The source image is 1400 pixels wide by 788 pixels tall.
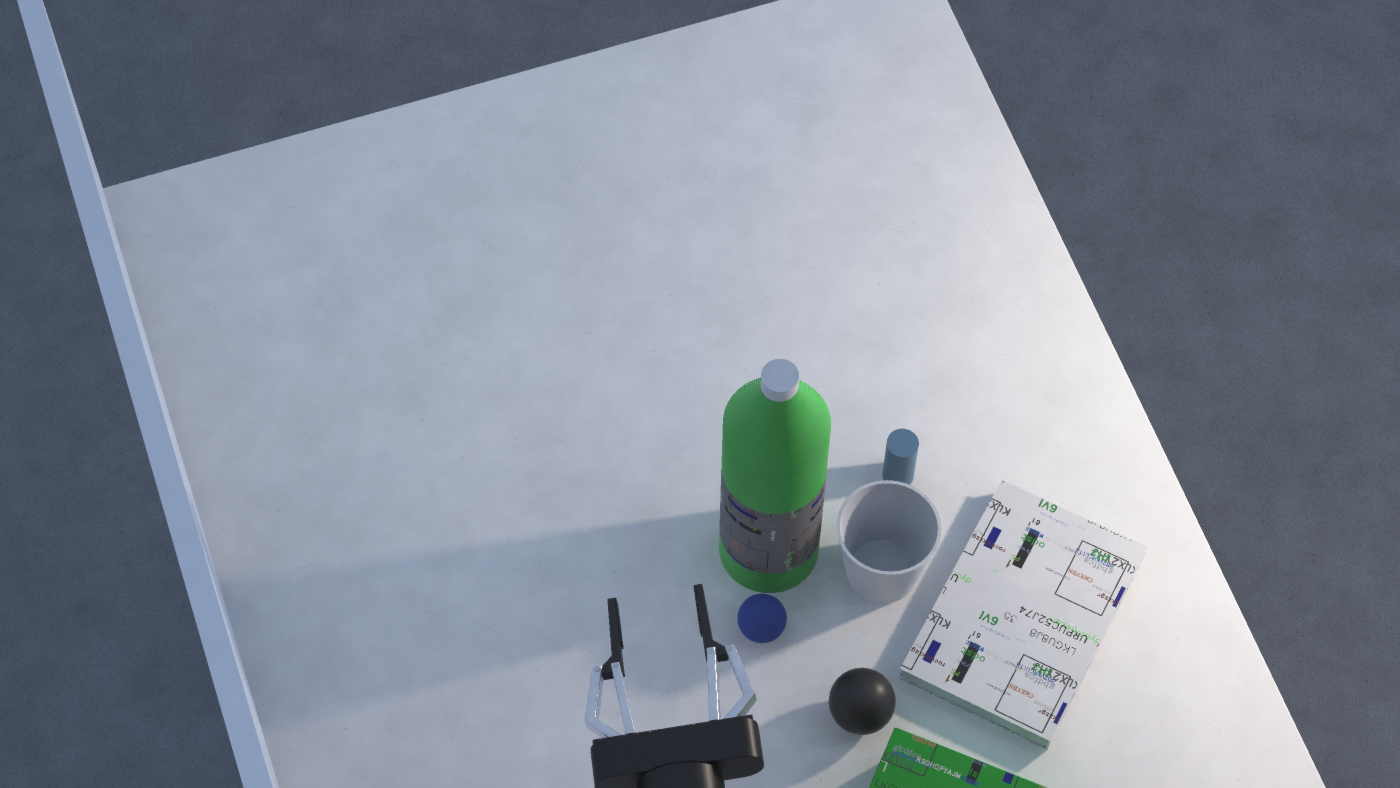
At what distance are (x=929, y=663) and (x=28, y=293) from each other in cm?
159.3

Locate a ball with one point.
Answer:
(862, 701)

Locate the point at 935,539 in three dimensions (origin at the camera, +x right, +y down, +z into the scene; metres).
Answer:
(0.201, 0.124, 2.441)

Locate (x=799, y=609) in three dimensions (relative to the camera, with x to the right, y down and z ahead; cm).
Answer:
(8.7, 18.8, 249.8)

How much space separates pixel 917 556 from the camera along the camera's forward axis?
2505 millimetres

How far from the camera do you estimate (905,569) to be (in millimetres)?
2421

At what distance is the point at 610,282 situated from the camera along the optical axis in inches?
104.61

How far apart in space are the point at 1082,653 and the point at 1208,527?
3.417 ft

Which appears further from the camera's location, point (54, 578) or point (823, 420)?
point (54, 578)

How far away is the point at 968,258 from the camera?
2673 mm

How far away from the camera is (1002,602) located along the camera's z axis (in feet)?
8.138

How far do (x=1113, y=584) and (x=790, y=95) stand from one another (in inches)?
23.38

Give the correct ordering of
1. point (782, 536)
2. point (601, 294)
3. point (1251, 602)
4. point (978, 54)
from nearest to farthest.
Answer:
1. point (782, 536)
2. point (601, 294)
3. point (1251, 602)
4. point (978, 54)

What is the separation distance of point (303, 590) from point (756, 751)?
1.643 feet

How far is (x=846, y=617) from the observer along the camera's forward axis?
249.4 centimetres

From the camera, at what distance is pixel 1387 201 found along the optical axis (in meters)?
3.686

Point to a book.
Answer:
(1023,614)

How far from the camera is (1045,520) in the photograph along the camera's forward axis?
2.519m

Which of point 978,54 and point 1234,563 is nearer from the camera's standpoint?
point 1234,563
